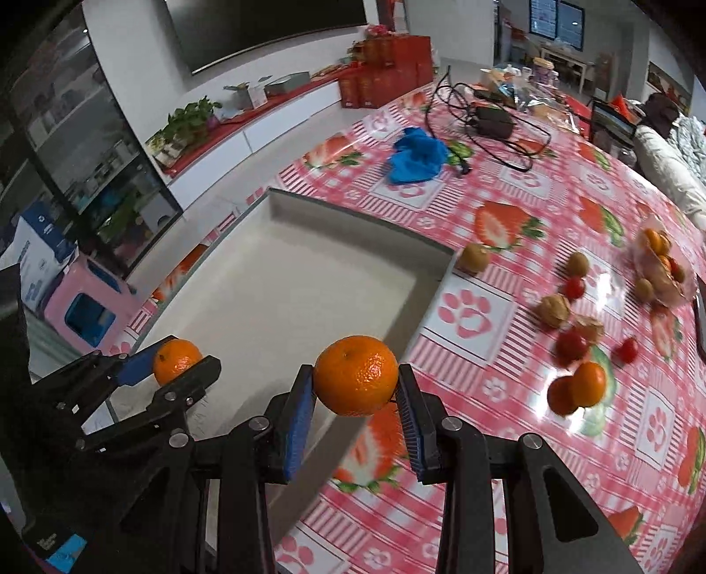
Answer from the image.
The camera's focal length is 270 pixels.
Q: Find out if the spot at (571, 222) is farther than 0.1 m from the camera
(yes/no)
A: yes
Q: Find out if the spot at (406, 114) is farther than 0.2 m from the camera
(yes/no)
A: yes
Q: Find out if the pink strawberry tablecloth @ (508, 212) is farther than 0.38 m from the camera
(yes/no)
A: no
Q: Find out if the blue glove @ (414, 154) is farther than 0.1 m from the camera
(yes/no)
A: yes
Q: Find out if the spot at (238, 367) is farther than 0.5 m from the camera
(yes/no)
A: no
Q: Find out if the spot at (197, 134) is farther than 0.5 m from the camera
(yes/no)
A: yes
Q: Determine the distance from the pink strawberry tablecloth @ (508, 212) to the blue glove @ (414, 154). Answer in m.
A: 0.147 m
